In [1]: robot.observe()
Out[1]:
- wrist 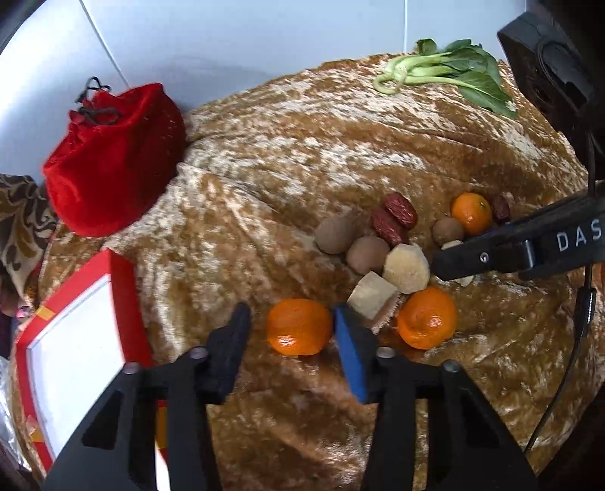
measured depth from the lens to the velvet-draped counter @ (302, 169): 16.7 centimeters
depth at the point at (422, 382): 6.0 centimeters
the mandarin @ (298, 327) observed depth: 10.4 centimeters
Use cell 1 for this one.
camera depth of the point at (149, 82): 19.6 centimeters
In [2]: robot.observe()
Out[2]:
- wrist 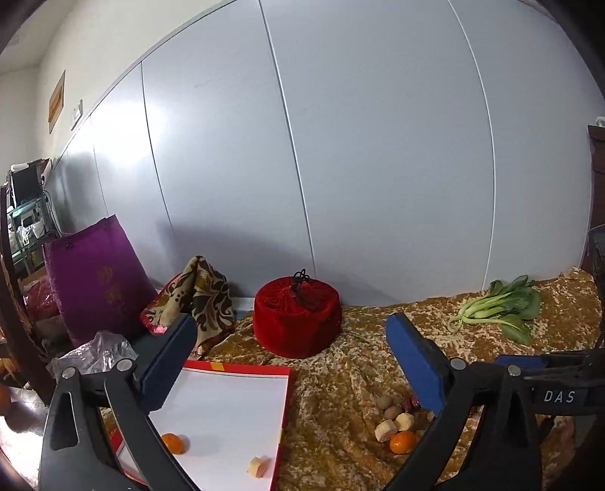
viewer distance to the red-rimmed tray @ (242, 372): 35.8 centimeters
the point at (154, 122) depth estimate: 48.1 centimeters
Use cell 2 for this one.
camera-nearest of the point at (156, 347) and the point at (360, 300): The point at (156, 347)
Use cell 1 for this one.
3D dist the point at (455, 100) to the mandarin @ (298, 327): 30.3 centimeters
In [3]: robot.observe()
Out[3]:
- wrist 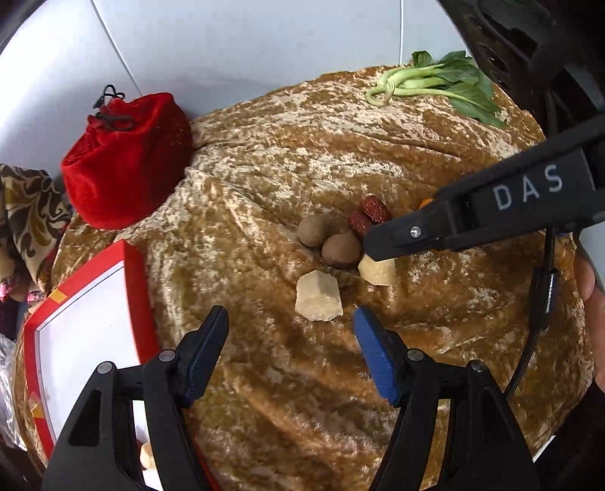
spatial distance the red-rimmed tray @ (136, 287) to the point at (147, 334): 3.9 centimeters
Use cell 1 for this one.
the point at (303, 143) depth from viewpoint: 18.1 centimeters
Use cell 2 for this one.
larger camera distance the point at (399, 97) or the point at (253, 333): The point at (253, 333)
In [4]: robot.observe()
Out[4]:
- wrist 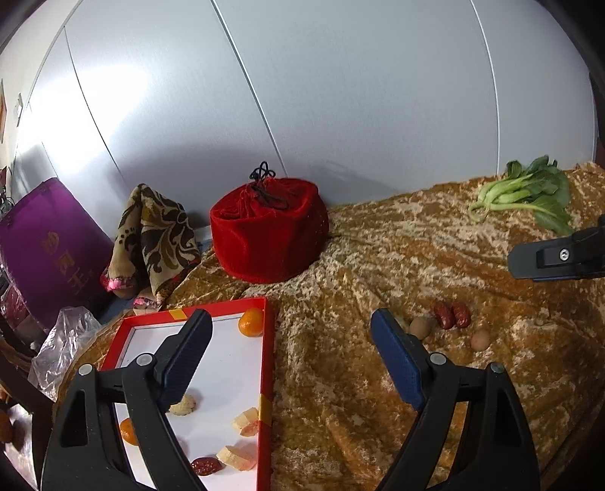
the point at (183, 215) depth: 42.1 centimeters
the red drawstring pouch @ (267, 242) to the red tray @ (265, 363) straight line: 13.8 centimeters
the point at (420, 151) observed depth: 31.0 centimeters
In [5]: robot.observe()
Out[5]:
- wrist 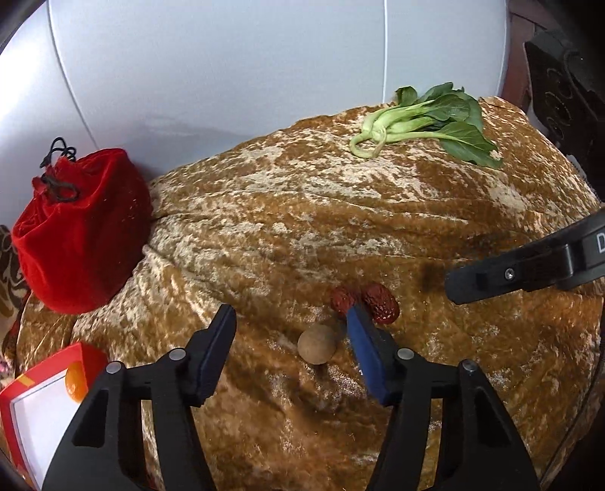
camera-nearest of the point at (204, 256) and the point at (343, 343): The point at (343, 343)
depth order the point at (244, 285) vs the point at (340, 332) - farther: The point at (244, 285)
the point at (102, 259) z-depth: 13.7 centimeters
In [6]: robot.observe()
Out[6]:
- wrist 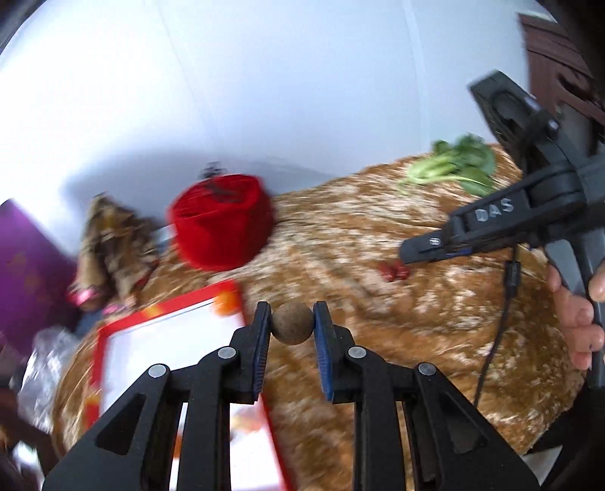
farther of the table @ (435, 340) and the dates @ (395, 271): The dates
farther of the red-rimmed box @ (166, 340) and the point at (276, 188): The point at (276, 188)
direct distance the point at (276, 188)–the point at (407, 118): 29.6 centimeters
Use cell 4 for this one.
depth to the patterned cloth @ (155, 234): 34.8 centimeters
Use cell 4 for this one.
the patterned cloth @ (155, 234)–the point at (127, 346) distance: 19.4 centimeters
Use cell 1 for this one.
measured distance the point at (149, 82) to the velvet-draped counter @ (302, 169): 23.9 centimeters
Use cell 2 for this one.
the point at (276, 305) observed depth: 41.7 centimeters
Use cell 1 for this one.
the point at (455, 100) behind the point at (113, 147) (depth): 5.7 centimeters
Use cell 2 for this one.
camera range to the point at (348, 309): 49.1 centimeters
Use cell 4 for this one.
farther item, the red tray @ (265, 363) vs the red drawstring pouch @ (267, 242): The red drawstring pouch
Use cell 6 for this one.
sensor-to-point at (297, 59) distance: 28.0 centimeters
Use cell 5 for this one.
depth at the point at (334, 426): 9.7 centimeters
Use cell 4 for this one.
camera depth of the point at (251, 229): 27.4 centimeters
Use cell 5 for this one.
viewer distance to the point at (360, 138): 23.9 centimeters
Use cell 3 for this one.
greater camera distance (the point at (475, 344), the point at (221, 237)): The point at (221, 237)
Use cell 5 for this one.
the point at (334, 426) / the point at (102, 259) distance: 19.5 centimeters
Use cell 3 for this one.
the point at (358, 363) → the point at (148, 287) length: 17.2 centimeters
